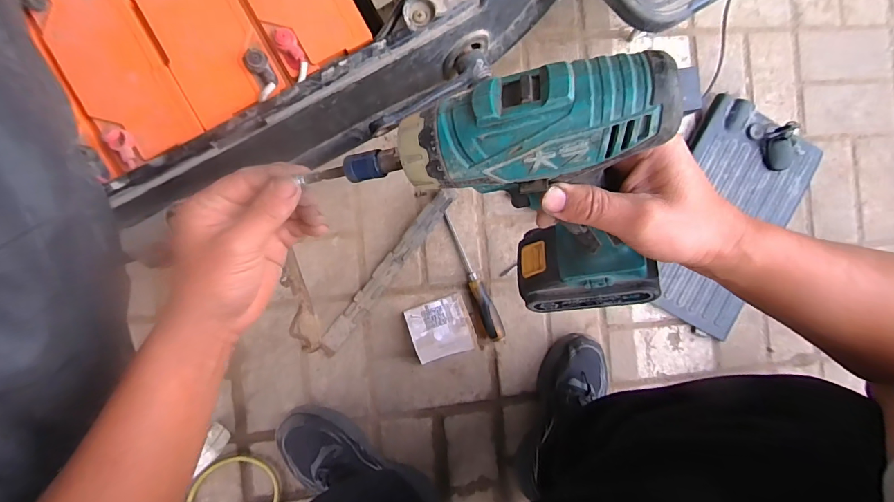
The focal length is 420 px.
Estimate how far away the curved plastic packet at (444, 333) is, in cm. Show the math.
Edge pixels: (411, 340), (470, 318)
Real size across the line of sight: about 10.1 cm
Size in the image = sqrt((470 - 411)^2 + (340 - 318)^2) = 63 px
Depth = focal length * real size / size in the image = 420 * 10.1 / 63 = 67.3 cm
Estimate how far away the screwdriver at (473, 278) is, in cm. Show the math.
Edge pixels: (446, 211), (495, 341)
Real size across the line of sight: about 22.3 cm
Size in the image = sqrt((495 - 446)^2 + (341 - 211)^2) = 139 px
Depth = focal length * real size / size in the image = 420 * 22.3 / 139 = 67.4 cm
